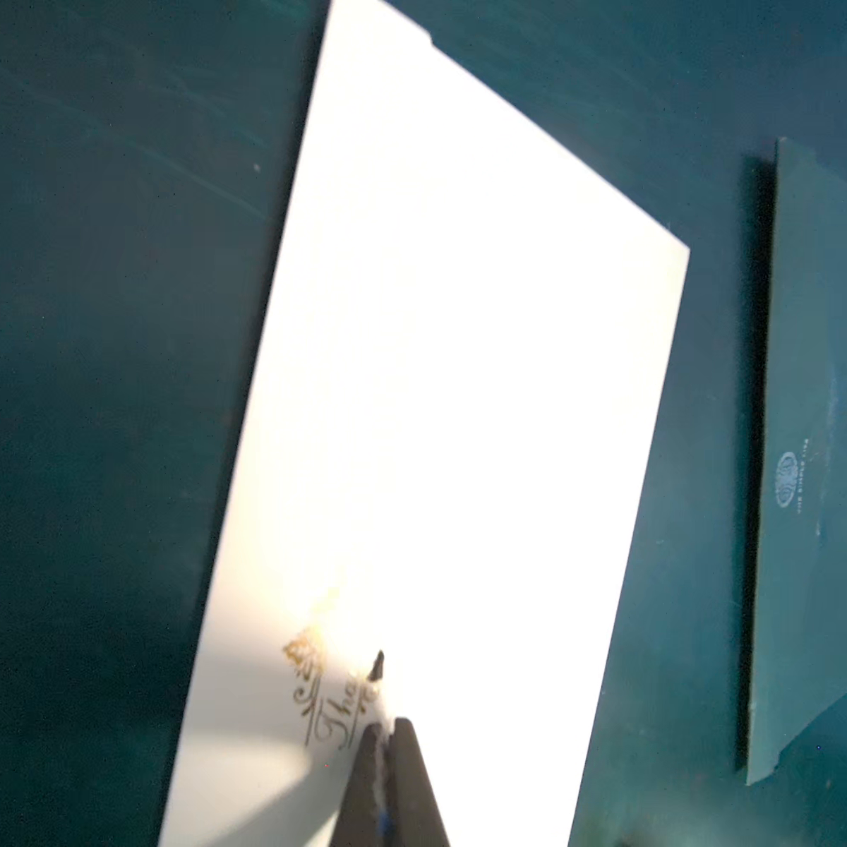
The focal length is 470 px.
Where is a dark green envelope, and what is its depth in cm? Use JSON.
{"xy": [812, 456], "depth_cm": 19.0}
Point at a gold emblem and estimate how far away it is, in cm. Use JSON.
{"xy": [315, 683], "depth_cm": 9.2}
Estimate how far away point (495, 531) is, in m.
0.111
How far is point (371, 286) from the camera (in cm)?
9.1
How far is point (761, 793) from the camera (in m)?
0.197
